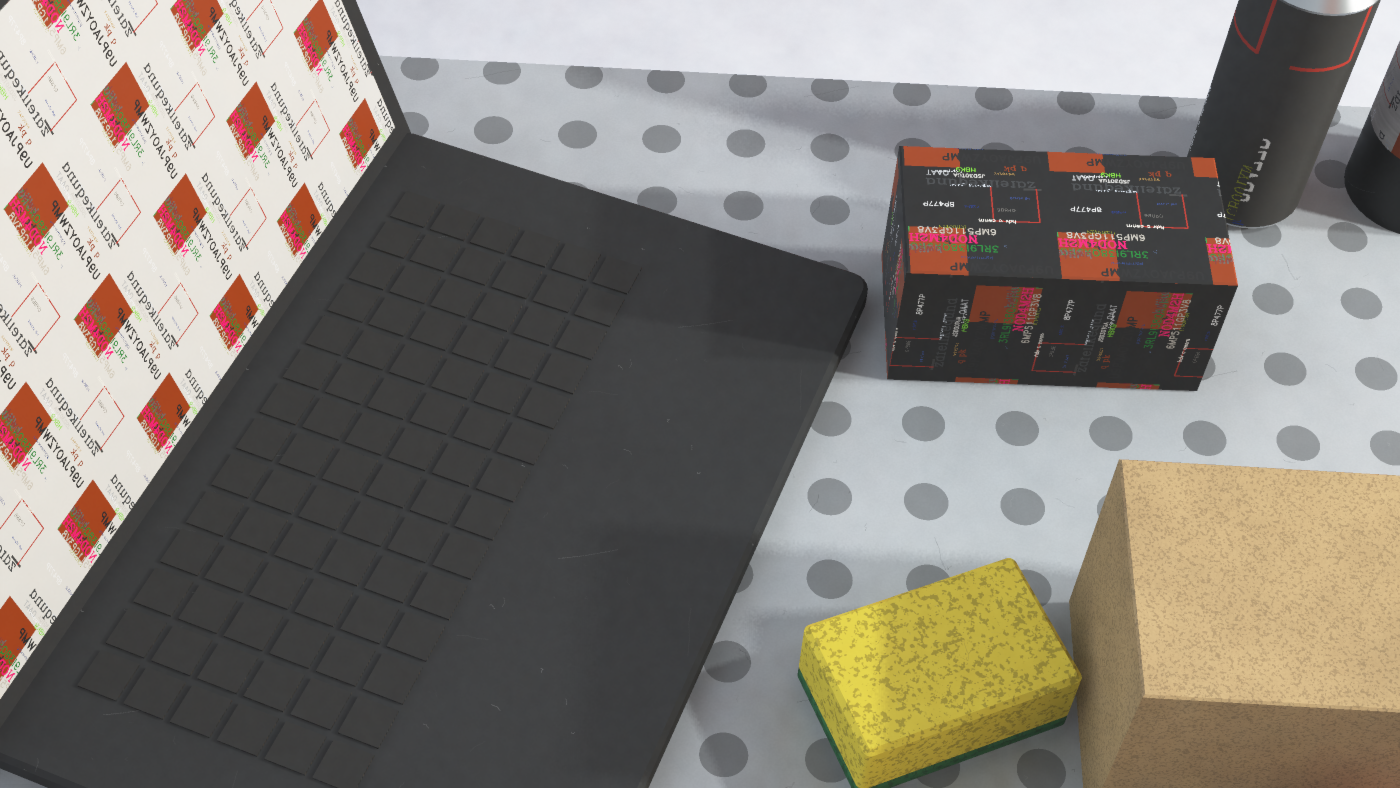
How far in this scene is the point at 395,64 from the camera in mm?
925

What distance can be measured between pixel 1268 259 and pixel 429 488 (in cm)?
38.3

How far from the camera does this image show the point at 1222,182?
0.860m

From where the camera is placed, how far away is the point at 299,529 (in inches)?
29.64

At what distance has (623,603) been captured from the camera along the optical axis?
73.9 centimetres

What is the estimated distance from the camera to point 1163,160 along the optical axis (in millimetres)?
807

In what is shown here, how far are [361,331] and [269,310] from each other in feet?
0.125

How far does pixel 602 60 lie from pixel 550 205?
1.121 metres

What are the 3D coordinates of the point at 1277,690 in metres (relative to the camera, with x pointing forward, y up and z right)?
(0.630, -0.095, 0.184)

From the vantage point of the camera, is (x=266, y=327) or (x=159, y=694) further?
(x=266, y=327)

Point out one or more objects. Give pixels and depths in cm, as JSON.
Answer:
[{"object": "sponge", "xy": [936, 675], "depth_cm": 69.8}]

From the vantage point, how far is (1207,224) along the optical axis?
78.6cm

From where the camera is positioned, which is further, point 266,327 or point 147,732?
point 266,327

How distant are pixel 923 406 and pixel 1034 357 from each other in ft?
0.162

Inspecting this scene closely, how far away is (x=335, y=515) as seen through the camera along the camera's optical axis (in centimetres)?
75.7

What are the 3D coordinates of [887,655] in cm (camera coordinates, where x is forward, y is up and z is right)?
(70.2, -9.3, 6.7)

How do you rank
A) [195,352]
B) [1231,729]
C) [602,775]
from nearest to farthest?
1. [1231,729]
2. [602,775]
3. [195,352]

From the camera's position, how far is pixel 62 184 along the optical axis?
2.257 feet
